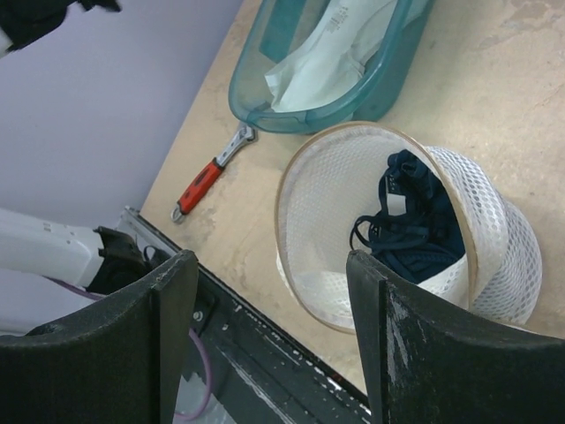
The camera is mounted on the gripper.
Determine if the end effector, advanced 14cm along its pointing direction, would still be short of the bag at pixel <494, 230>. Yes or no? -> no
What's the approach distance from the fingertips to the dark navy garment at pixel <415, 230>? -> Approximately 11.9cm.
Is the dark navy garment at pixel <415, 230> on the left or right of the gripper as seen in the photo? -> The answer is right.
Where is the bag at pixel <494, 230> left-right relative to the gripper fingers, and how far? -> 13.6cm to the right, approximately.
